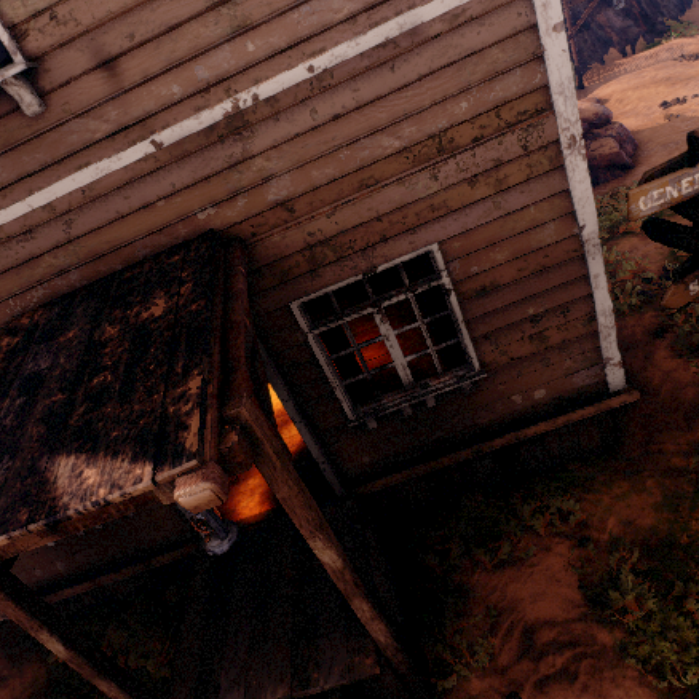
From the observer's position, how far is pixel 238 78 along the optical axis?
12.0 feet

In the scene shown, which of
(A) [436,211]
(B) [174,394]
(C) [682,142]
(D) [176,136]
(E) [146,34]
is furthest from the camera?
(C) [682,142]

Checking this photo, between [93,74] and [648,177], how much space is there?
4539 mm

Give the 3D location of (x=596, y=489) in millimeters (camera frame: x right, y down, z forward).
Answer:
(2673, 1502, 5749)

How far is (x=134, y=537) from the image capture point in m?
6.02

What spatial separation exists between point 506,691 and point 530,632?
22.0 inches

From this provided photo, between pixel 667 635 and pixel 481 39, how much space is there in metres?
5.02

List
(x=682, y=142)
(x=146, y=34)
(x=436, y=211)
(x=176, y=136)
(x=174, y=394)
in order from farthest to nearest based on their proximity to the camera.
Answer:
(x=682, y=142) > (x=436, y=211) > (x=176, y=136) > (x=146, y=34) > (x=174, y=394)

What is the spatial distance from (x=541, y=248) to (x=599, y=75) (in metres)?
17.3

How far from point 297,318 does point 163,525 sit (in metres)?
3.15

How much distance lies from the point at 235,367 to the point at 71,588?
491cm

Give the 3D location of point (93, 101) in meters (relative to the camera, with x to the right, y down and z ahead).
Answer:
(-1.90, -1.84, 3.62)

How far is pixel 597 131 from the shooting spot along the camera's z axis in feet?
38.7

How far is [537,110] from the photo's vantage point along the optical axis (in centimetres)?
396

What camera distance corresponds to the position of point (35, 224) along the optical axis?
13.3 feet

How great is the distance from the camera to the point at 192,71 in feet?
11.8

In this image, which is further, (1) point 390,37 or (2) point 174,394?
(1) point 390,37

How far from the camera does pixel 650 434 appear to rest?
19.8 feet

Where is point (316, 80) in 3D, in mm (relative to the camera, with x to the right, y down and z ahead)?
(-248, -2006, 3690)

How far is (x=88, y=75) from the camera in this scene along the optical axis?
3.54m

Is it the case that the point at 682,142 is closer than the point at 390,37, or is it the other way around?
the point at 390,37

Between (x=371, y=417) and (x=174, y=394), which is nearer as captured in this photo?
(x=174, y=394)

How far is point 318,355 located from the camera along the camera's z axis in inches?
192
